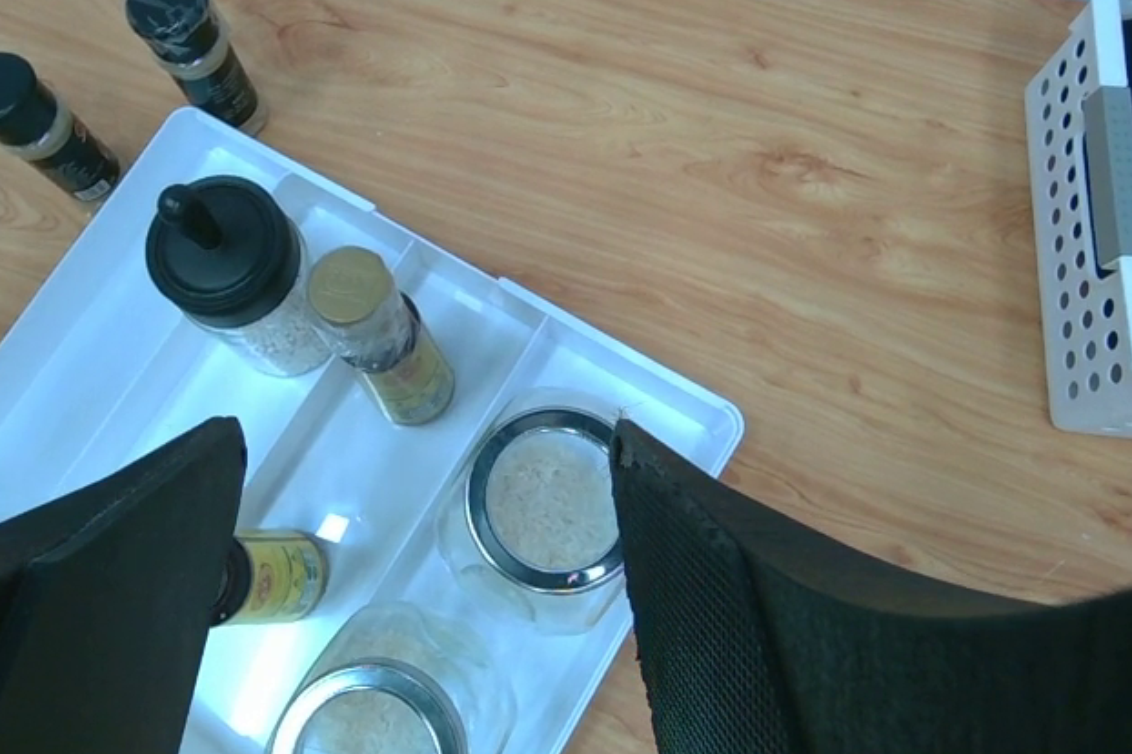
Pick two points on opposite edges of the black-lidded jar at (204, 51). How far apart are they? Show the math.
Actual size: about 3.5 cm
Edges: (169, 73), (228, 37)
Size in the image = sqrt((228 - 169)^2 + (73 - 37)^2) = 69 px
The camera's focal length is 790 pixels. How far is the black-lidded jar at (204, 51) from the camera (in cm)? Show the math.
Distance = focal length * actual size / size in the image = 790 * 3.5 / 69 = 40.1 cm
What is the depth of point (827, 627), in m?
0.060
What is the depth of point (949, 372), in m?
0.389
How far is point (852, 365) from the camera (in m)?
0.396
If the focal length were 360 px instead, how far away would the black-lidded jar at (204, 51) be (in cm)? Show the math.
Distance = focal length * actual size / size in the image = 360 * 3.5 / 69 = 18.3 cm
